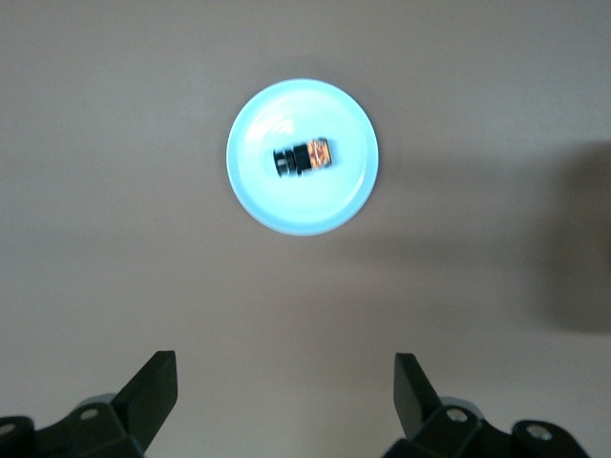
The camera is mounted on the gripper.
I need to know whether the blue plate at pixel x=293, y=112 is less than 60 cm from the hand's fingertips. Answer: Yes
